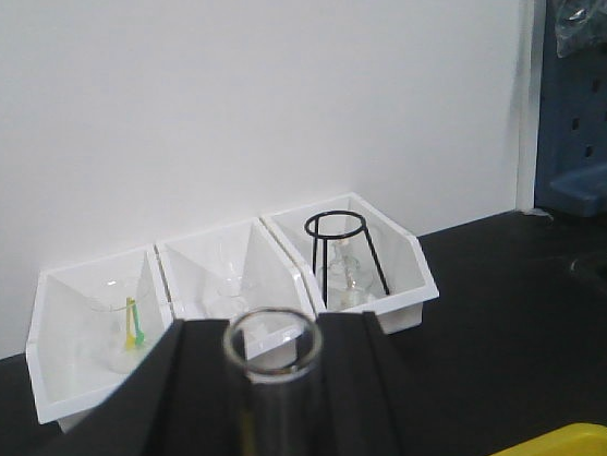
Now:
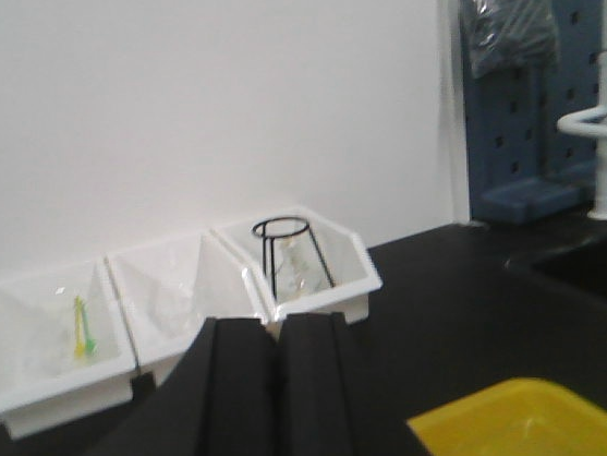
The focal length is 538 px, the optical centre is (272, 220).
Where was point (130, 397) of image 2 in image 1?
hidden
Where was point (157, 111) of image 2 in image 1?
[208, 98]
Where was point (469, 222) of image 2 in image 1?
[531, 209]
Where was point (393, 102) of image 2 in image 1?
[461, 82]
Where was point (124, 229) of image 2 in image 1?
[173, 218]
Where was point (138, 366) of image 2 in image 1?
hidden
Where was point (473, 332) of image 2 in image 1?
[534, 351]
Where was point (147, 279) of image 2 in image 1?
[196, 268]
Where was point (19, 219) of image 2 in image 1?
[70, 209]
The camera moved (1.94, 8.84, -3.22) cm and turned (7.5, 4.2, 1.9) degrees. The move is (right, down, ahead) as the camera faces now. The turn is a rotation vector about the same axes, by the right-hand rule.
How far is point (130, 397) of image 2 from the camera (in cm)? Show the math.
Same point in image 1: hidden, so can't triangulate
Depth by eye ~ 61.8 cm
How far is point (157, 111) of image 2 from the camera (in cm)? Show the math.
Same point in image 1: (208, 98)
Lens distortion: small
With the camera's turn undone = (208, 98) rotated by (-7.5, -4.2, -1.9) degrees = (166, 172)
Disparity in y = 172 - 111 = 61 px
Pixels from centre = 172 - 220 = -48 px
Depth = (focal length * move down - pixels from centre * move ahead) / disparity = (538 * 8.84 - (-48) * (-3.22)) / 61 = (4755.92 - 154.56) / 61 = 4601.36 / 61 = 75.4 cm
